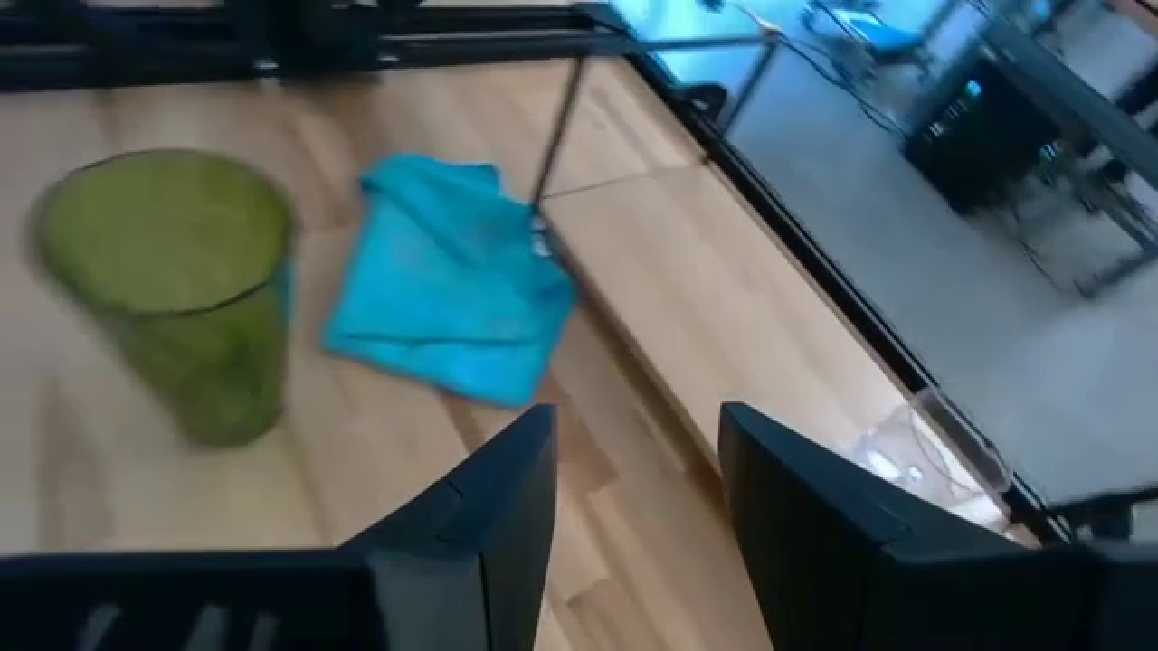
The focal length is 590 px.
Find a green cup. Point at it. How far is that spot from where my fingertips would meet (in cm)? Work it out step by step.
Where the fingertips would meet: pixel (645, 428), depth ≈ 10.9 cm
Green cup: pixel (172, 292), depth ≈ 29.0 cm
Ahead = object depth - fingertip depth = 29.0 - 10.9 = 18.1 cm
Right of the fingertips ≈ -21.8 cm
Down from the fingertips ≈ -3.7 cm
Total distance = sqrt(ahead^2 + right^2 + down^2) = sqrt(18.1^2 + (-21.8)^2 + (-3.7)^2) = 28.6 cm
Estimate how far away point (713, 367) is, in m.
0.444
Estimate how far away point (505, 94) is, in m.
0.630
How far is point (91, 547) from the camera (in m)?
0.299
